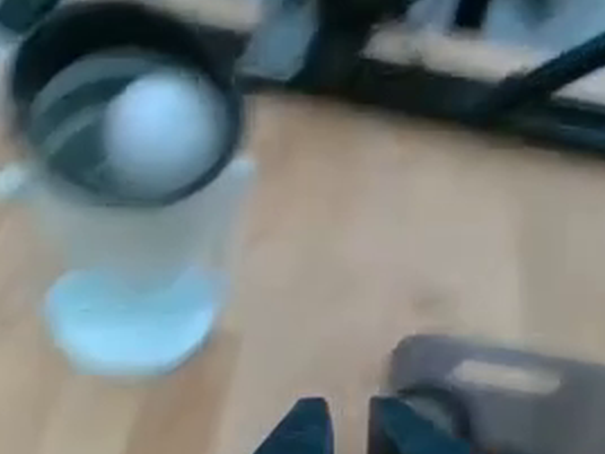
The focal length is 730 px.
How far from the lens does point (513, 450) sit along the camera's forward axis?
42.6 cm

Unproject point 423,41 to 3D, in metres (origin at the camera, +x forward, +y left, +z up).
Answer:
(0.781, -0.125, 0.190)

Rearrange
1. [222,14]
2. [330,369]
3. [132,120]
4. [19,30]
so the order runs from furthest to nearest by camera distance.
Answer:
[222,14], [19,30], [330,369], [132,120]

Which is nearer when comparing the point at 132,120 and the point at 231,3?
the point at 132,120

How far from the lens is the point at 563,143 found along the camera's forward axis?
2.241 feet

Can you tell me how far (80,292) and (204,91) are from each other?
0.17m

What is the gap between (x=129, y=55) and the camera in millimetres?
366

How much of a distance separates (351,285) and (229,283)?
8.6 centimetres

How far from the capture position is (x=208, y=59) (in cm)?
35.0

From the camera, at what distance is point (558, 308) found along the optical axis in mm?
531

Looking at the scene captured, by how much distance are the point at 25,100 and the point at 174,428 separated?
197mm

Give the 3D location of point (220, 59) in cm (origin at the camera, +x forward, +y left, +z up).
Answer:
(34.7, 3.9, 7.7)

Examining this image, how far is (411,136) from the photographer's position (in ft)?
2.19

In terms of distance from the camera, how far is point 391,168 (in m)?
0.63

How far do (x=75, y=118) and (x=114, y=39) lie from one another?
43 millimetres

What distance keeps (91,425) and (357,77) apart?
41.5 centimetres

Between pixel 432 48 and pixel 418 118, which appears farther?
pixel 432 48

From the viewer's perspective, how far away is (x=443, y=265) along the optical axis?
548 mm

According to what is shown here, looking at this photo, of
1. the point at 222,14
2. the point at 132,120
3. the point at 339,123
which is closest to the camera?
the point at 132,120

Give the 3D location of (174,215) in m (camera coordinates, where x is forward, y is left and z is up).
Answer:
(0.322, 0.056, 0.005)

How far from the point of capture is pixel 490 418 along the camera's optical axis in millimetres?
414

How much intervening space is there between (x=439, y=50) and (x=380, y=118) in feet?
0.47
